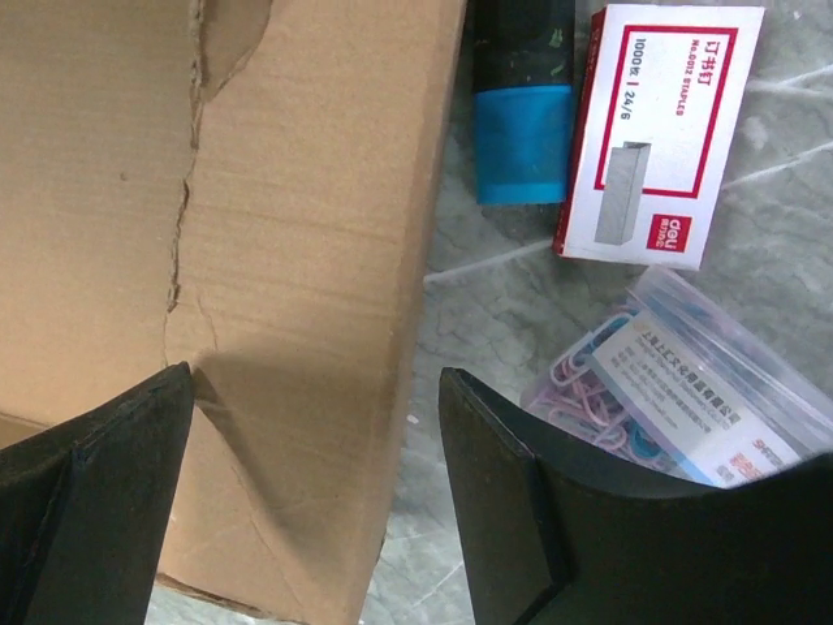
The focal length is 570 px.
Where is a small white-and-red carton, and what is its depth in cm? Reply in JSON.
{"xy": [670, 52], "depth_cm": 14.6}
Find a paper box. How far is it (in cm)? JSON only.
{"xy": [111, 185], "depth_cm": 20.5}
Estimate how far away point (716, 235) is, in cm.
16.7
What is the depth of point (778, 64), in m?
0.15
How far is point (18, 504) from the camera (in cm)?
6.8
